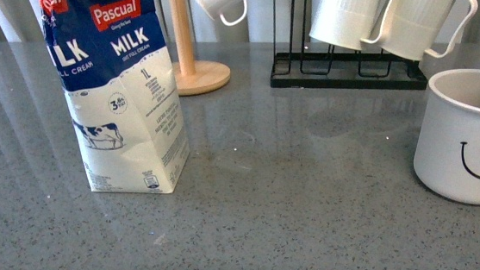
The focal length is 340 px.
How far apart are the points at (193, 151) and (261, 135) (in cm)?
8.3
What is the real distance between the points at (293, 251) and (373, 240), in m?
0.06
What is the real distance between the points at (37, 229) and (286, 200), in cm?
20.1
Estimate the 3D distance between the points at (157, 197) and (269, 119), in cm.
18.2
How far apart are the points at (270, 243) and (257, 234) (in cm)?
1.4
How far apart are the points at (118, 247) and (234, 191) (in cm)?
10.4
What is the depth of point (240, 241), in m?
0.25
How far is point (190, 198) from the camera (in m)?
0.29
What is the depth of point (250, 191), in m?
0.30
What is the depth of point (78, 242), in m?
0.25
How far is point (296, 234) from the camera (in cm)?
25.9
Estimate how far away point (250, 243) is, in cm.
25.2
